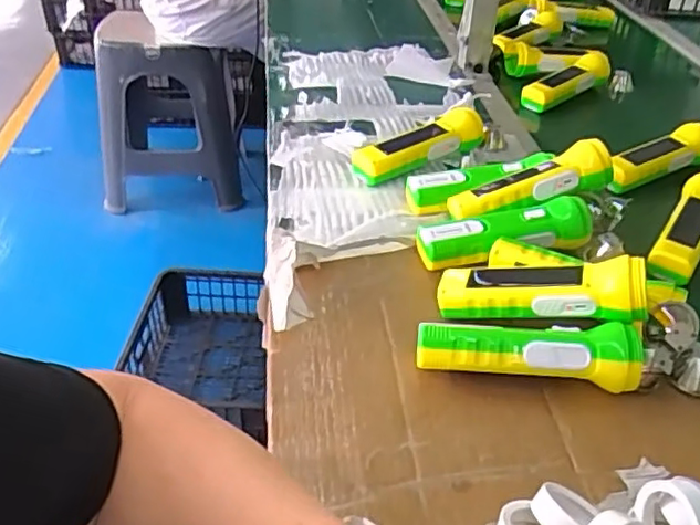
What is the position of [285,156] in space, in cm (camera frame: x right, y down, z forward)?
(-6.9, -11.5, 73.9)

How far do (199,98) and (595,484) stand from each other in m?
1.297

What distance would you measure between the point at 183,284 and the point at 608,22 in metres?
1.008

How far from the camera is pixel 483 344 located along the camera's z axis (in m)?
0.483

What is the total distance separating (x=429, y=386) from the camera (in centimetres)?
51.2

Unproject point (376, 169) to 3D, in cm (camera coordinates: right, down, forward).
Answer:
(2.8, -9.6, 69.8)

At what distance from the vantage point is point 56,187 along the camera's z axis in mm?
1833

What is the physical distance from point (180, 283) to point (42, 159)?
61.2 cm

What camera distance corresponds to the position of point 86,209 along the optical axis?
1864mm

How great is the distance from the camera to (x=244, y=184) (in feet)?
5.945

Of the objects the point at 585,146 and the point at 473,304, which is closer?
the point at 473,304

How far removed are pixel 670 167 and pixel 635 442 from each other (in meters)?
0.364

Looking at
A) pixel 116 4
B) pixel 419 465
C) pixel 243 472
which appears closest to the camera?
pixel 243 472

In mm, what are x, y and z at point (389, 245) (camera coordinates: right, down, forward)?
(37, -15, 624)

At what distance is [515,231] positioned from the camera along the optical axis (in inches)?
23.51

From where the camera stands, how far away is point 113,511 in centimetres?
30.4

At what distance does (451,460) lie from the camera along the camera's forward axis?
457 mm

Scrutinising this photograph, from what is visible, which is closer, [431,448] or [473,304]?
[431,448]

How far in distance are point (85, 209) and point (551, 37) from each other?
4.425ft

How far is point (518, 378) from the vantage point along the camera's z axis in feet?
1.631

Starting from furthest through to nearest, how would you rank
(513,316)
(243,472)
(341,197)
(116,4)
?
(116,4) → (341,197) → (513,316) → (243,472)

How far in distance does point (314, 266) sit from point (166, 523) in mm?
330

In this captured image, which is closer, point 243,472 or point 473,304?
point 243,472
